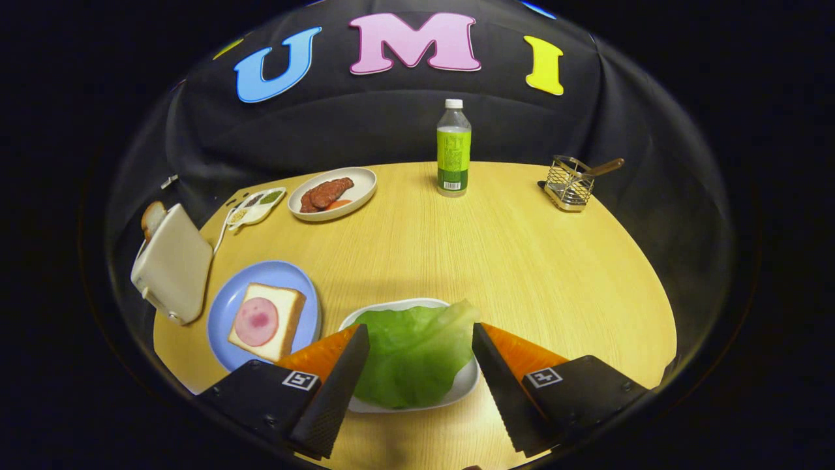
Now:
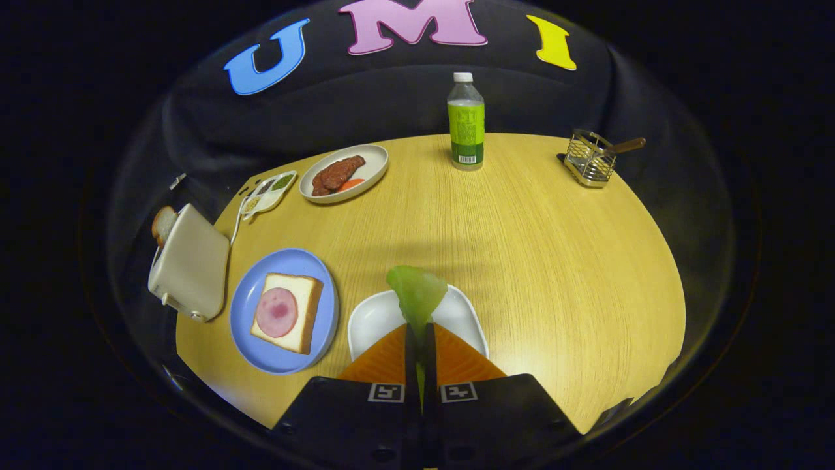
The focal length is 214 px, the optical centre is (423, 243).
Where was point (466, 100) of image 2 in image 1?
[454, 127]
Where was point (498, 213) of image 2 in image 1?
[479, 235]
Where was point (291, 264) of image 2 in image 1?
[274, 275]
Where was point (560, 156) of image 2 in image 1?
[540, 184]
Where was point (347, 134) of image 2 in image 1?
[338, 155]
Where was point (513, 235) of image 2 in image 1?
[494, 256]
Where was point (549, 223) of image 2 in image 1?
[529, 245]
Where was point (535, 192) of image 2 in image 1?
[516, 216]
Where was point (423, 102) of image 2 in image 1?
[414, 128]
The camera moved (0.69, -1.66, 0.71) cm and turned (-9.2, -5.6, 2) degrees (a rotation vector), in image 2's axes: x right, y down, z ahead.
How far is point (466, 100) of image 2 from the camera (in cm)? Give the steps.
In image 1: (454, 127)
Lens distortion: too large to triangulate
Depth by eye ~ 25.5 cm
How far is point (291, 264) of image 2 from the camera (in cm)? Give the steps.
In image 1: (274, 275)
Lens distortion: too large to triangulate
Depth by eye ~ 27.9 cm
